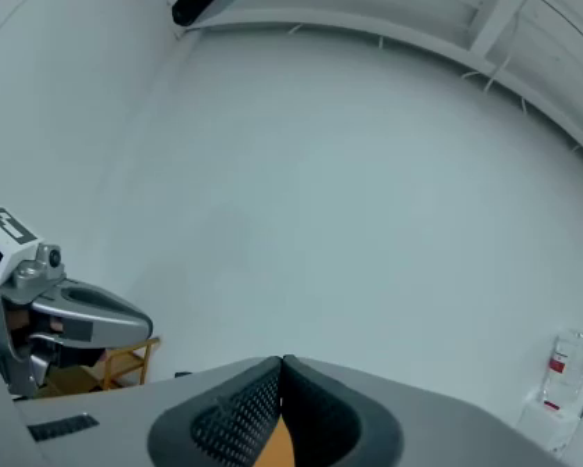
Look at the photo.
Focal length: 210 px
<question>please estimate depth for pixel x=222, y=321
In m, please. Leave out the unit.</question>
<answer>0.870</answer>
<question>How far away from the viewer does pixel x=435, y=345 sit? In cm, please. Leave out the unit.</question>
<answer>76.7</answer>
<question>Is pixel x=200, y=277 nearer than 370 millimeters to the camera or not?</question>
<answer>No</answer>
